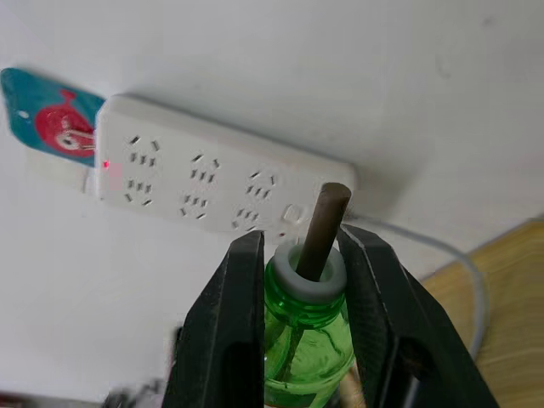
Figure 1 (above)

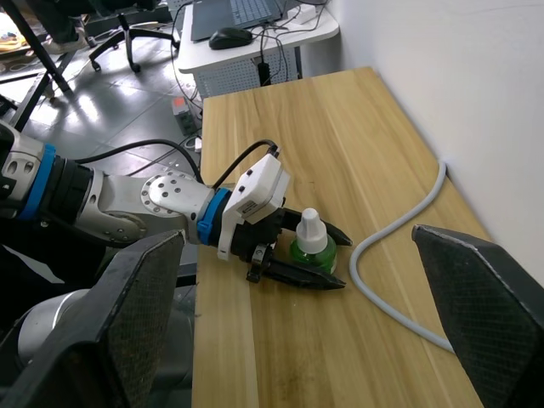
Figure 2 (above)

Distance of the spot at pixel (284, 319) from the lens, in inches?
Somewhere near 11.7 in.
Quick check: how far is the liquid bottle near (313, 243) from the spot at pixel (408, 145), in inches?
Around 8.3 in, point to point.
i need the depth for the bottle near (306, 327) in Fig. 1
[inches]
I'd say 3.4 in.
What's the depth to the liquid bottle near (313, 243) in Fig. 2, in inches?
It's roughly 12.2 in from the lens.
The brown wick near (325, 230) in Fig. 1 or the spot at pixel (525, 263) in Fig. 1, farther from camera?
Probably the spot at pixel (525, 263) in Fig. 1.
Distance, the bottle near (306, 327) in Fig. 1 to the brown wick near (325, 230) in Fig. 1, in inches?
It's about 1.1 in.
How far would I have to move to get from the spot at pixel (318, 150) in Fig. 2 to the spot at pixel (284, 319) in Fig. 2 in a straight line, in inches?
Roughly 9.3 in.
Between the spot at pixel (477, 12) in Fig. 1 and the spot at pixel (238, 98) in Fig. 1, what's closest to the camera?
That's the spot at pixel (477, 12) in Fig. 1.
